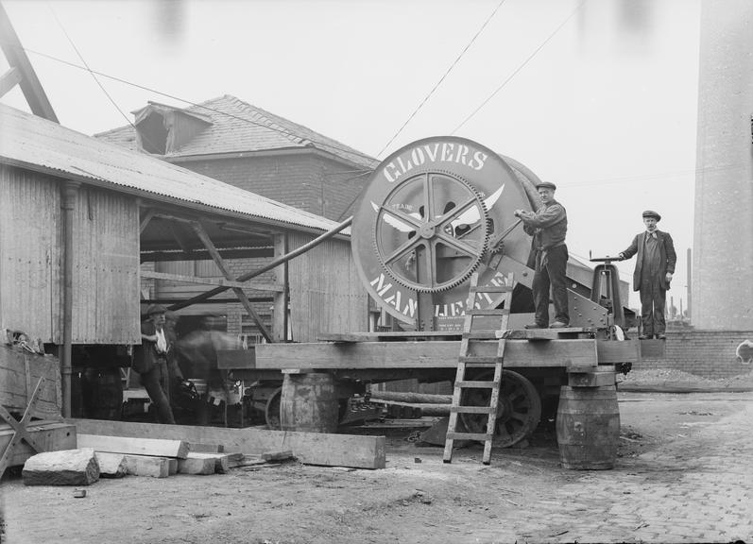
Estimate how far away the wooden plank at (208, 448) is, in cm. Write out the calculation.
Edge pixels: (188, 448), (224, 448)
Physical size ≈ 35.9 cm
Size in the image = 224 - 188 = 36 px
Focal length ≈ 930 px
Distance from the camera = focal length · physical size / size in the image = 930 · 35.9 / 36 = 927.4 cm
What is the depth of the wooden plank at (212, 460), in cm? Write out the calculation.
Edge pixels: (186, 463), (229, 463)
Physical size ≈ 39.1 cm
Size in the image = 229 - 186 = 43 px
Distance from the camera = focal length · physical size / size in the image = 930 · 39.1 / 43 = 845.7 cm
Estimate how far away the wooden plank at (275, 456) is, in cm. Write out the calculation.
Edge pixels: (261, 457), (293, 456)
Physical size ≈ 32.6 cm
Size in the image = √((293 - 261)² + (457 - 456)²) = 32 px
Distance from the camera = focal length · physical size / size in the image = 930 · 32.6 / 32 = 947.4 cm
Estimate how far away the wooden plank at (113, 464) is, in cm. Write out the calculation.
Edge pixels: (97, 462), (126, 462)
Physical size ≈ 25.5 cm
Size in the image = 126 - 97 = 29 px
Distance from the camera = focal length · physical size / size in the image = 930 · 25.5 / 29 = 817.8 cm
